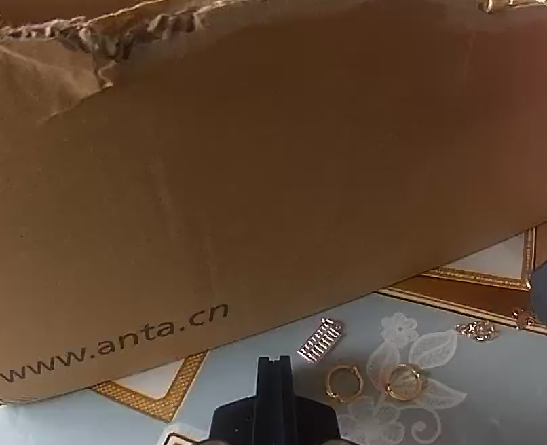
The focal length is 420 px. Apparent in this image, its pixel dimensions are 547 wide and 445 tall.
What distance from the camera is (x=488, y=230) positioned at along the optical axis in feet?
0.513

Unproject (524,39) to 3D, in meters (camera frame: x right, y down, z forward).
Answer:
(0.068, -0.052, 0.091)

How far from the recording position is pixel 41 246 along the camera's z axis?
80 millimetres

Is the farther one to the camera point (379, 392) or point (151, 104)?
point (379, 392)

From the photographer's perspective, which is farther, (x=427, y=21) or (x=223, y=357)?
(x=223, y=357)

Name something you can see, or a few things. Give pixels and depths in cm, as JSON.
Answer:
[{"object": "little silver bar charm", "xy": [319, 339], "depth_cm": 13.7}, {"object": "fruit-print tablecloth", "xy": [509, 420], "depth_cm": 11.1}, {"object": "cardboard box", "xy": [203, 162], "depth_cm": 8.4}]

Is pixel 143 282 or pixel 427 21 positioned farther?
pixel 143 282

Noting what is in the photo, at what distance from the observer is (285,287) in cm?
12.5

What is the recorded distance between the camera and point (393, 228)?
0.127m

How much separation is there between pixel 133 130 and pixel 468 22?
7.7 cm

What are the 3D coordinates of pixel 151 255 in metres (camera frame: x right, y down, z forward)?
(-0.029, 0.007, 0.095)

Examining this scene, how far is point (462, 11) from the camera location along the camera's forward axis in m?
0.079

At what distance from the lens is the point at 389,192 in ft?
0.373

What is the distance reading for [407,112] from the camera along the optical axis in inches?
3.74

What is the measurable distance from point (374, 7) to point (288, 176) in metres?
0.042

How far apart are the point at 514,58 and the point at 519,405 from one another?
0.110m

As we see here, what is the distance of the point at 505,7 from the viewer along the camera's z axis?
0.267 feet

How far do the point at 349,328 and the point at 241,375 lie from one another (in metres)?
0.041
